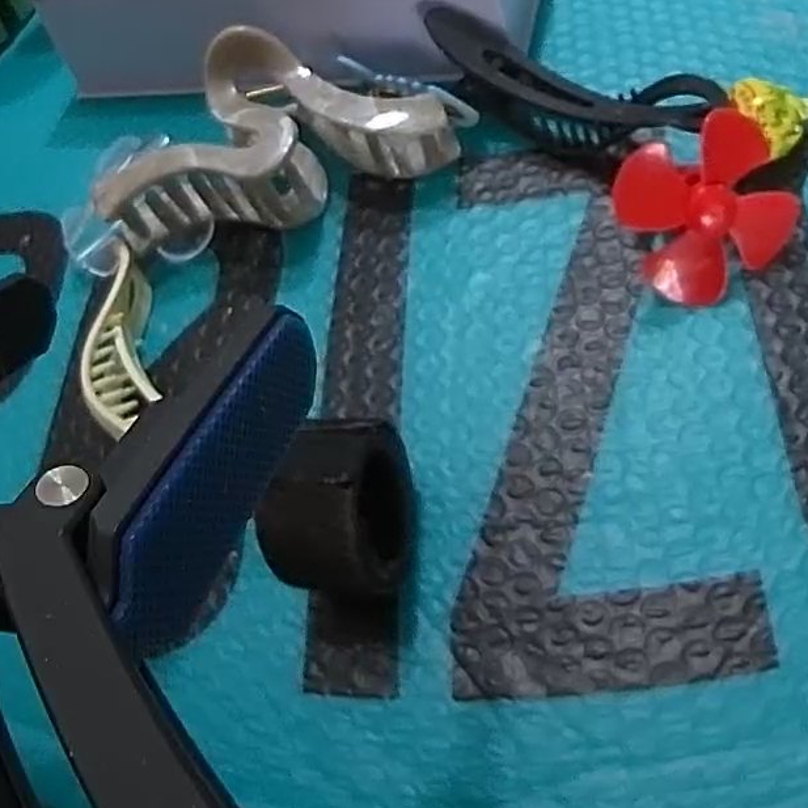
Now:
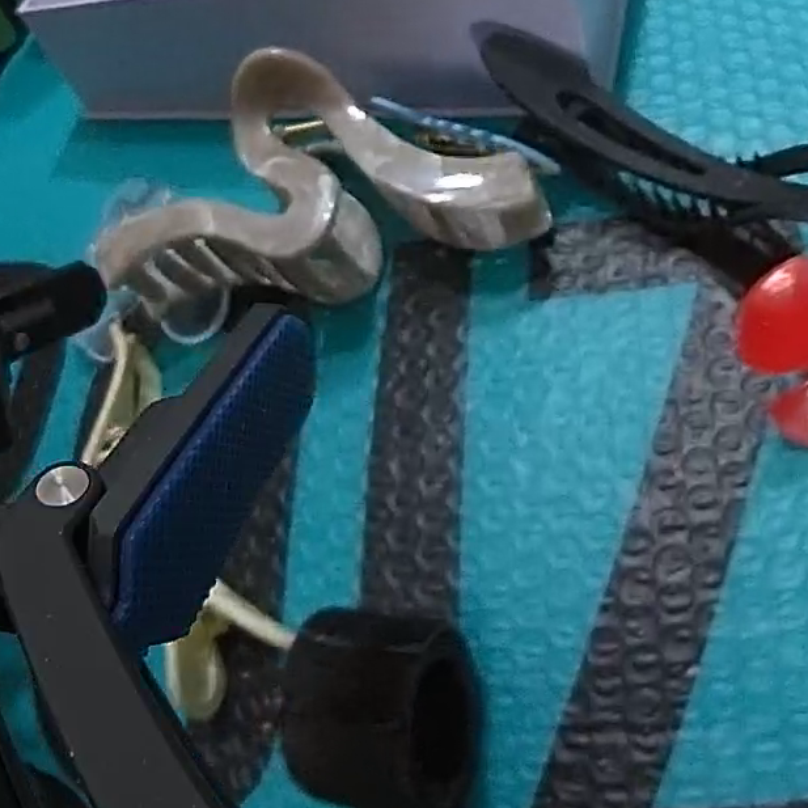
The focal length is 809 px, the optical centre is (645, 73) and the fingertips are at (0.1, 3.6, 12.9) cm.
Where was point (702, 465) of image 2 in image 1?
[592, 320]
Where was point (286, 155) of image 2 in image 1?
[251, 107]
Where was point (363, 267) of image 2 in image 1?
[314, 194]
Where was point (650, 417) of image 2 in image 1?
[551, 287]
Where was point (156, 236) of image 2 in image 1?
[146, 176]
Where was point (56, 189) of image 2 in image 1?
[51, 154]
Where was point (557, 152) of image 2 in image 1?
[480, 100]
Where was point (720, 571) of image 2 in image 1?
[607, 398]
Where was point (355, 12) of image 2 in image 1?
out of view
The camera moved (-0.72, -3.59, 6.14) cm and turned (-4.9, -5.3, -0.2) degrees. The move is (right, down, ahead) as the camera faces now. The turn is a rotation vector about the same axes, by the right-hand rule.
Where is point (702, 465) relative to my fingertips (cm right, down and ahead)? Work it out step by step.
In image 1: (592, 320)
Lens distortion: too large to triangulate
Depth by eye ~ 16.1 cm
Right of the camera ~ 1.2 cm
Down from the camera ~ 8.5 cm
From the fingertips = (right, down, depth) - fingertips = (1.2, 8.5, 16.1) - (0.1, 3.6, 12.9) = (1.1, 4.9, 3.2) cm
Would closing now pinch that exact spot? no
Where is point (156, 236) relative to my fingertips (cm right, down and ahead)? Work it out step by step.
In image 1: (146, 176)
Lens distortion: too large to triangulate
Depth by eye ~ 18.1 cm
Right of the camera ~ -12.8 cm
Down from the camera ~ 4.3 cm
From the fingertips = (right, down, depth) - fingertips = (-12.8, 4.3, 18.1) - (0.1, 3.6, 12.9) = (-12.9, 0.7, 5.2) cm
Would closing now pinch that exact spot? no
